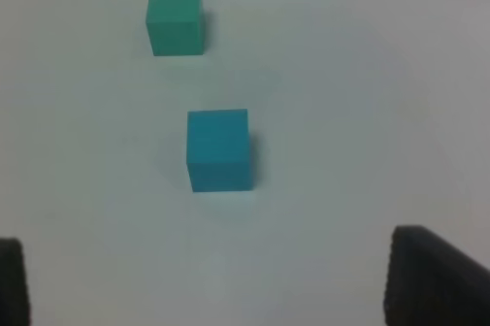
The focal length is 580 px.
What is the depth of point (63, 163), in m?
0.400
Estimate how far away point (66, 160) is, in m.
0.402
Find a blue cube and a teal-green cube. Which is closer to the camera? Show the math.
Blue cube: at (219, 141), depth: about 35.3 cm
Teal-green cube: at (174, 19), depth: about 42.3 cm
Compare the depths: 35.3 < 42.3
Closer to the camera: blue cube
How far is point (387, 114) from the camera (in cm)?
40.5
